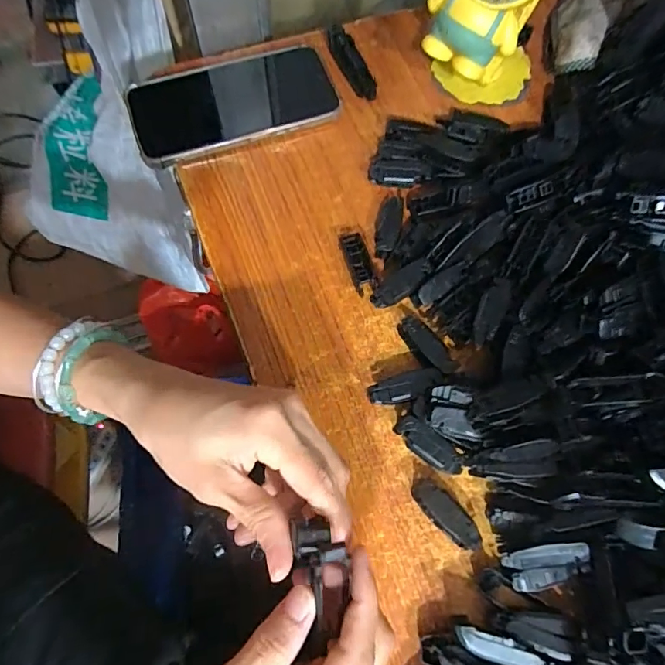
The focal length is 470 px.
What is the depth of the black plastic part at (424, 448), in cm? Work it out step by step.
Endpoints: (397, 419), (461, 472)
Actual span ≈ 5.4 cm
Span in pixels = √((461 − 397)² + (472 − 419)²) = 83 px
Depth = focal length × actual span / span in pixels = 470 × 5.4 / 83 = 30.6 cm
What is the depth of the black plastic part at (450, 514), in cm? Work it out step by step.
Endpoints: (415, 479), (478, 548)
Actual span ≈ 5.8 cm
Span in pixels = √((478 − 415)² + (548 − 479)²) = 93 px
Depth = focal length × actual span / span in pixels = 470 × 5.8 / 93 = 29.3 cm
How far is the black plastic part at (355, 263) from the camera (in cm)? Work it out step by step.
Endpoints: (341, 233), (363, 294)
Actual span ≈ 4.8 cm
Span in pixels = √((363 − 341)² + (294 − 233)²) = 65 px
Depth = focal length × actual span / span in pixels = 470 × 4.8 / 65 = 34.7 cm
